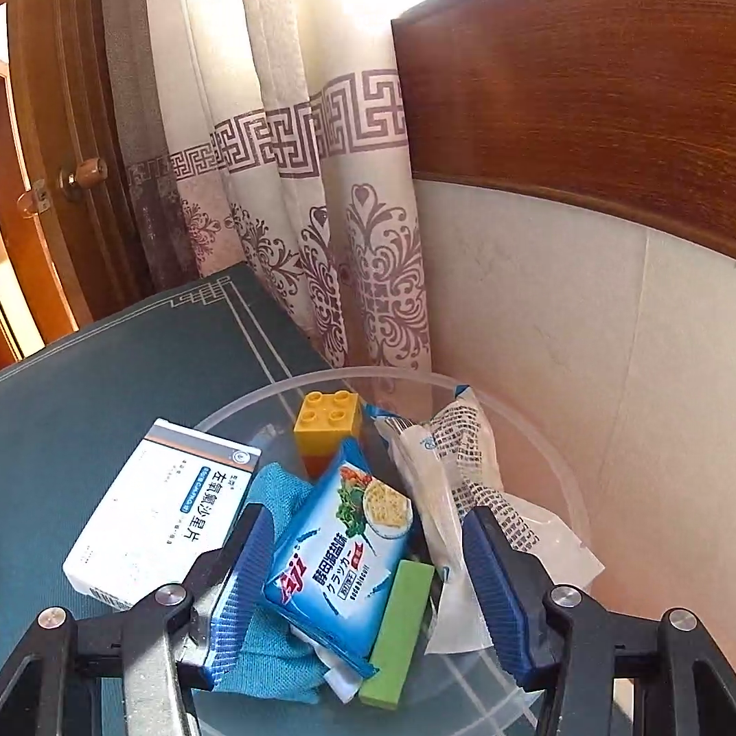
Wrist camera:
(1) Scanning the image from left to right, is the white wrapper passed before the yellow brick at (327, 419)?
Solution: no
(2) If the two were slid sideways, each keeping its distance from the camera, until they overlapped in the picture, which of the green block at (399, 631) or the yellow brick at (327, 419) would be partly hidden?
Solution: the yellow brick
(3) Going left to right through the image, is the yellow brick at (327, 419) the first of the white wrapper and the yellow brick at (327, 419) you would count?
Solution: yes
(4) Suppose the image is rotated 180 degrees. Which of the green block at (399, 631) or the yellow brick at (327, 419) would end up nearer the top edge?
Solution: the green block
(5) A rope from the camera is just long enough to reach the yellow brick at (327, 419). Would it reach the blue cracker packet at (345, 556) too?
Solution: yes
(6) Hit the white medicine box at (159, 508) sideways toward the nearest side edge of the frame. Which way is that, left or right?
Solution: left
